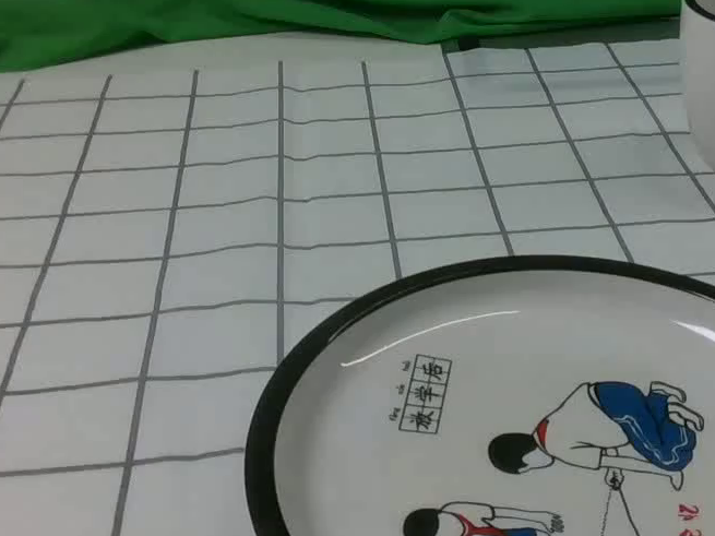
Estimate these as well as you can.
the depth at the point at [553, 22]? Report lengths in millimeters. 589
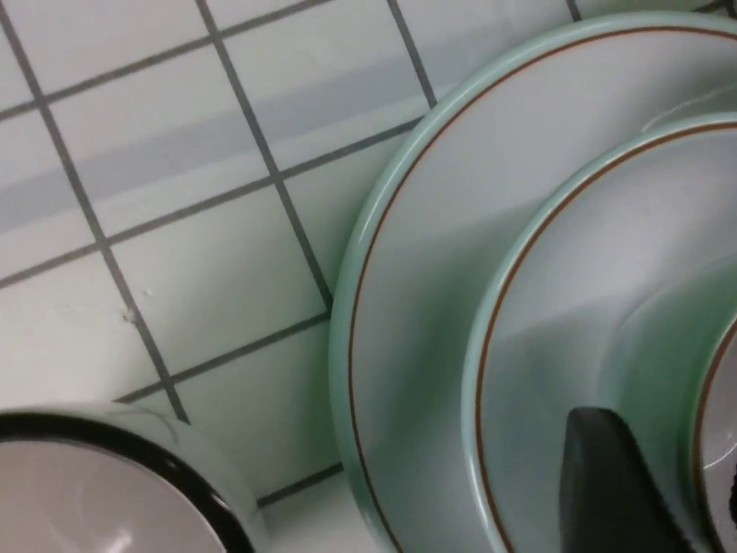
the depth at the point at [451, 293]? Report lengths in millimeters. 174
